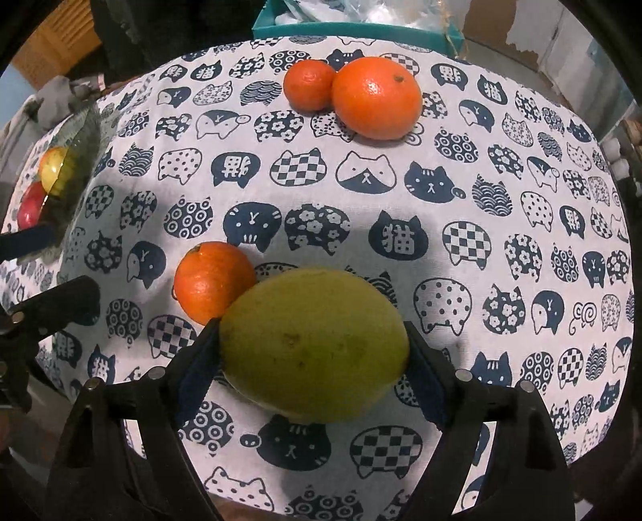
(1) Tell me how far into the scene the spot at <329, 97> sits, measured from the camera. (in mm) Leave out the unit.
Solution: 158
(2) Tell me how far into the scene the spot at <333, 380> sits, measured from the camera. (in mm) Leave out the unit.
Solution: 81
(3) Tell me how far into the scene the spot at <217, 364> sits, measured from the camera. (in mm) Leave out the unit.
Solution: 95
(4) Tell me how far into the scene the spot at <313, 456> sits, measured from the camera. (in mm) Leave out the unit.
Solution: 102
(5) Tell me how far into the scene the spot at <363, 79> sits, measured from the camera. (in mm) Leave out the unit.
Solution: 126
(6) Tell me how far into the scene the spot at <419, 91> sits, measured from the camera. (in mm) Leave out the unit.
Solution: 130
